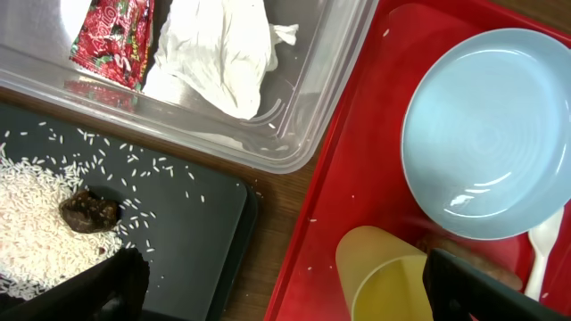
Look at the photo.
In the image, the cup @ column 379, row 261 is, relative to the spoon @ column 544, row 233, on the left.
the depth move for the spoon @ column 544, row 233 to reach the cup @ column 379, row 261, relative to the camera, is closer
